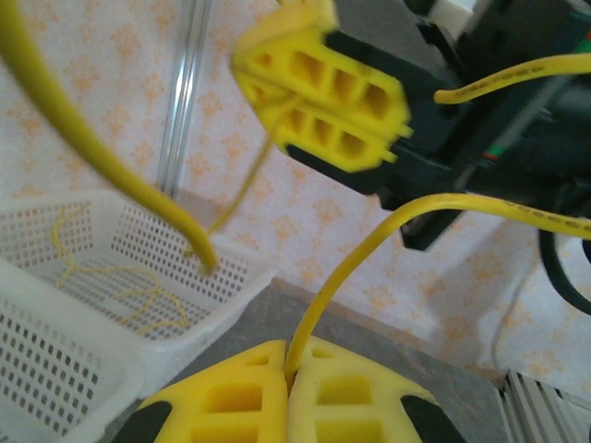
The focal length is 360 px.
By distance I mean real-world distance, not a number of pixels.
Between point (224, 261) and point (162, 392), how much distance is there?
48.9 centimetres

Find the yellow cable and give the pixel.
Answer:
(369, 240)

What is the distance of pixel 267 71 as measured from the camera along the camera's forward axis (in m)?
0.116

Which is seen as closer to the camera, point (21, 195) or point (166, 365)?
point (166, 365)

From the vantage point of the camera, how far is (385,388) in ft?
0.215

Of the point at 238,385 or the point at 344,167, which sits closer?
the point at 238,385

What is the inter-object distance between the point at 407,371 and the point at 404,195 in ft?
1.615

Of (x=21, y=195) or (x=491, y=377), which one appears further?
(x=491, y=377)

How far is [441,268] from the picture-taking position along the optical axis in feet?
2.054

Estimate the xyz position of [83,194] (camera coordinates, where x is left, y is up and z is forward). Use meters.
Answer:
(0.330, 0.045, 0.573)

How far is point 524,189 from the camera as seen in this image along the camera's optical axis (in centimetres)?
13.5

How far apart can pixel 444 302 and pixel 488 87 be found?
0.607 metres

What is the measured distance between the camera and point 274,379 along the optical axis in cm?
7.0

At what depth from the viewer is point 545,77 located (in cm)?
9.5

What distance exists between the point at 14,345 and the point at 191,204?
0.478m

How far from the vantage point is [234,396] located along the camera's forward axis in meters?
0.073

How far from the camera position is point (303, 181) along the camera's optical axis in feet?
2.229

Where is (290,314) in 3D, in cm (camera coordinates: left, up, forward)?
(0.1, -15.3, 60.3)
